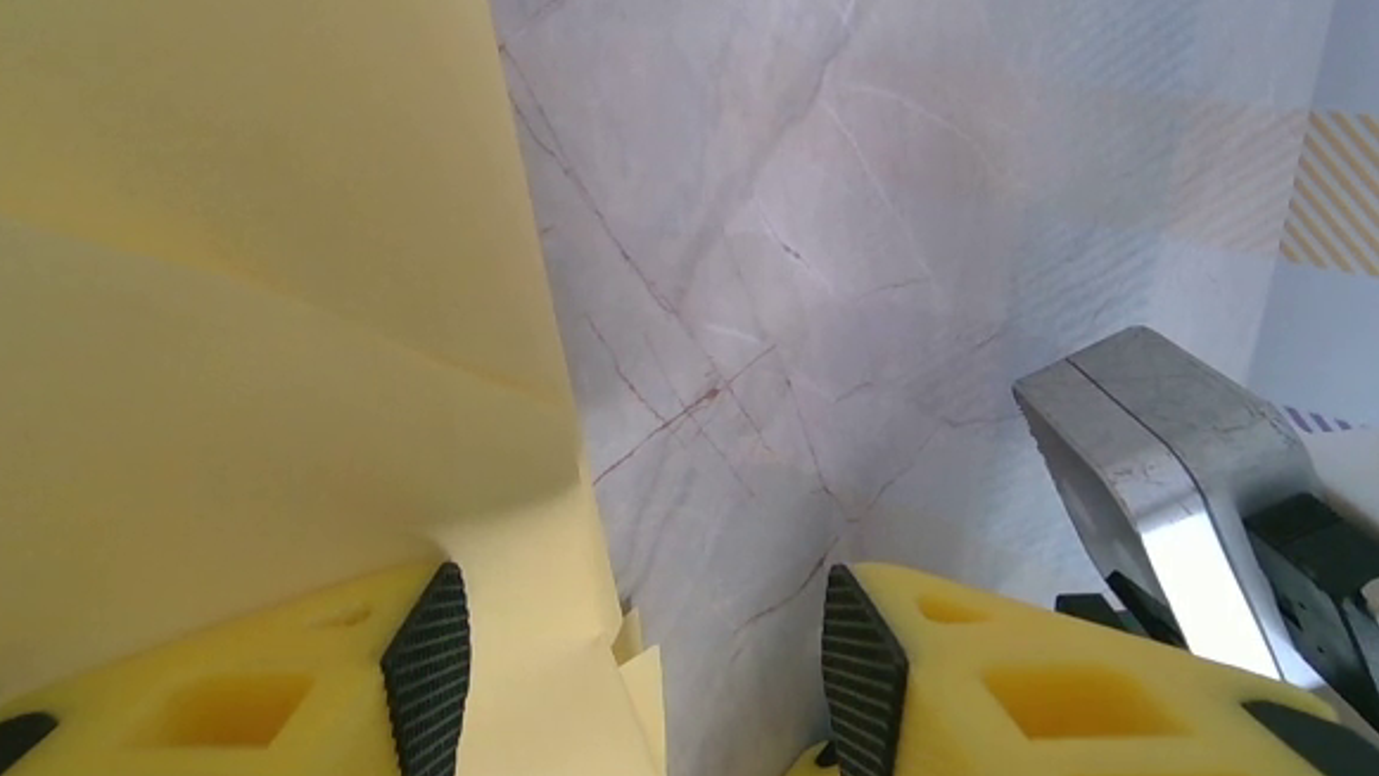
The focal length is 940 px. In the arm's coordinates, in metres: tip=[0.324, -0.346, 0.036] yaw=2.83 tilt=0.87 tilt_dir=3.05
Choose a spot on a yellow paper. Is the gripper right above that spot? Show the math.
Yellow paper: pixel (229, 361)
Going straight down, the gripper lands at: (524, 547)
Error right in the image ≈ -0.029 m
Error up in the image ≈ 0.032 m
Image right, in the arm's axes = (cos(yaw), sin(yaw)) = (cos(2.83), sin(2.83)) = (-0.952, 0.307)
Image up, in the arm's axes = (-sin(yaw), cos(yaw)) = (-0.307, -0.952)
Move = error right * image right + error up * image up = -0.029 * (-0.952, 0.307) + 0.032 * (-0.307, -0.952) = (0.018, -0.039) m
Target = tip + move = (0.324, -0.346) + (0.018, -0.039) = (0.342, -0.385) m
Length of the move = sqrt(0.018^2 + (-0.039)^2) = 0.043 m
Lined up (within 0.02 m)? 0.043 >= 0.02, so no
